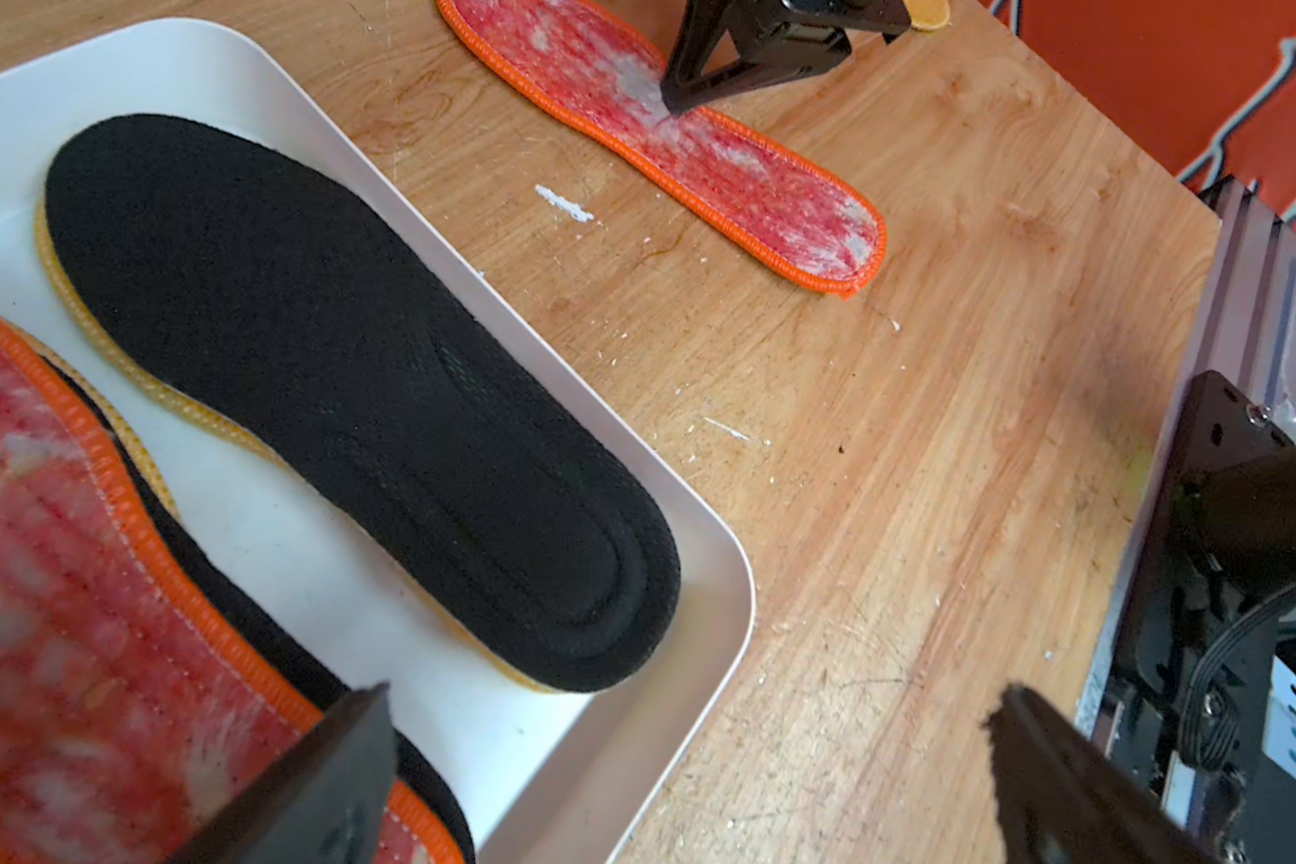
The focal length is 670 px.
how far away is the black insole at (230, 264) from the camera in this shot 21.2cm
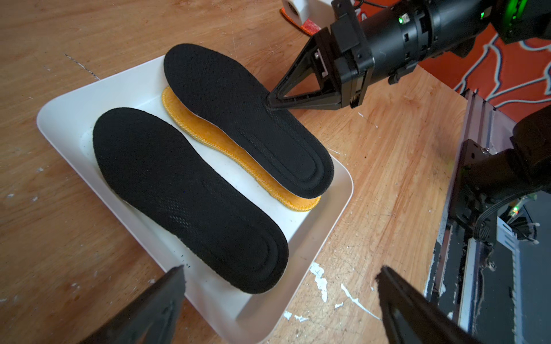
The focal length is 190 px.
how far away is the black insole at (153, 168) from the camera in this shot 18.9cm
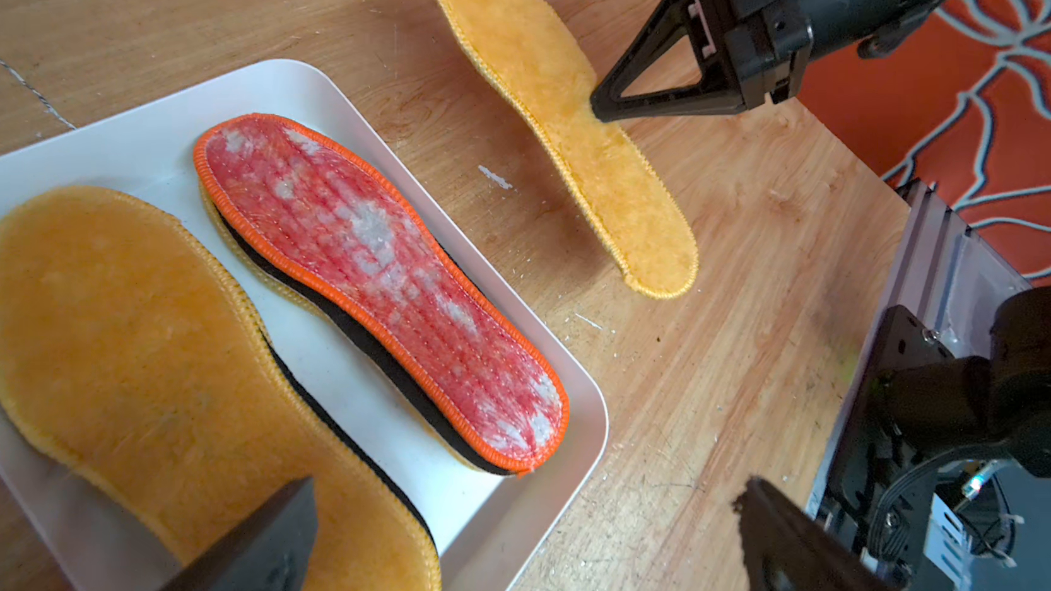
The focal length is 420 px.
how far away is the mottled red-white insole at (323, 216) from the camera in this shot 22.3cm
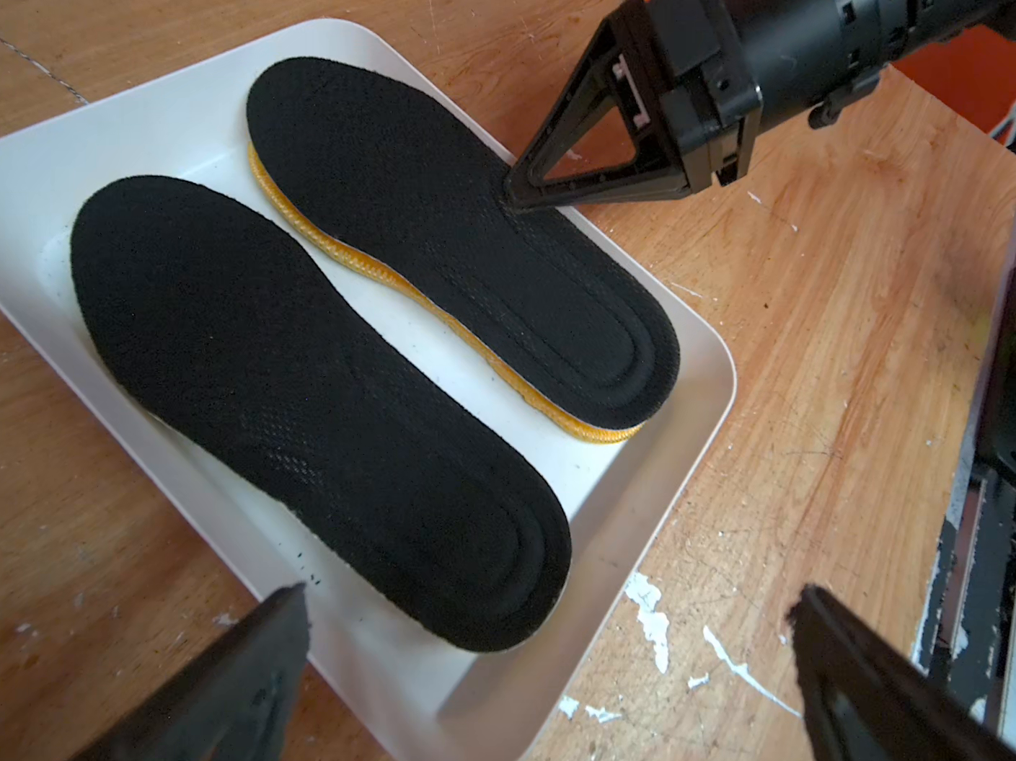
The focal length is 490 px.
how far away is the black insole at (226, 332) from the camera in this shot 18.5cm
